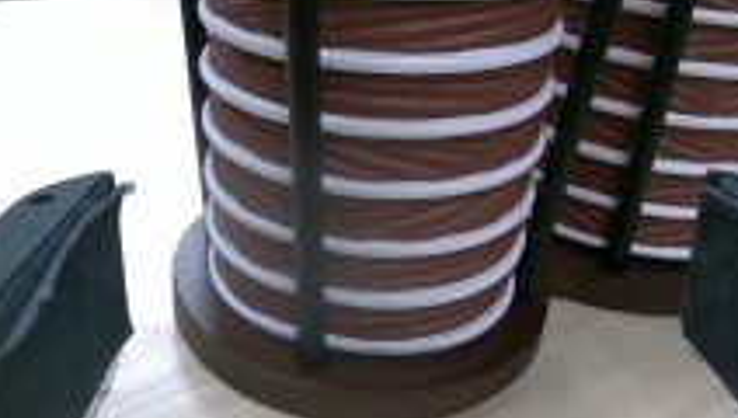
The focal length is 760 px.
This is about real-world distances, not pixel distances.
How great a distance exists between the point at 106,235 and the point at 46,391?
2.1 centimetres

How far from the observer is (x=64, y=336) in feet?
0.263

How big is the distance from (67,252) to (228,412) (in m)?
0.110

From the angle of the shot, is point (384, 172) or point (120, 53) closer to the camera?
point (384, 172)

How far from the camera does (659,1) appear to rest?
197mm

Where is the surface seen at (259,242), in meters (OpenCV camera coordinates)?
(-0.026, 0.008, 0.178)

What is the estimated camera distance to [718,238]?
0.097m

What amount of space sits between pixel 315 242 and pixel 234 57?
0.044 meters

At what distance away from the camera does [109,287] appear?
3.68 inches

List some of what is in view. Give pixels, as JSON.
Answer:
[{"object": "black wire holder", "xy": [297, 99]}]

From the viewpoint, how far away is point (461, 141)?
161 mm

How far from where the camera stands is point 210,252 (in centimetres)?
20.9

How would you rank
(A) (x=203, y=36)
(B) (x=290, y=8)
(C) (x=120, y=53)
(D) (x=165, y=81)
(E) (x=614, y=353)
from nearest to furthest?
(B) (x=290, y=8)
(A) (x=203, y=36)
(E) (x=614, y=353)
(D) (x=165, y=81)
(C) (x=120, y=53)

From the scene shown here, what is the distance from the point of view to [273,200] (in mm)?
170

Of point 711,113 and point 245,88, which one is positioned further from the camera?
point 711,113

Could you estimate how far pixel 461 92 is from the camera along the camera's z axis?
15.5 cm

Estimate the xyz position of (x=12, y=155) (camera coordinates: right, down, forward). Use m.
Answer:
(-0.140, -0.021, 0.286)

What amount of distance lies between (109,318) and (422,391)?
0.330 feet
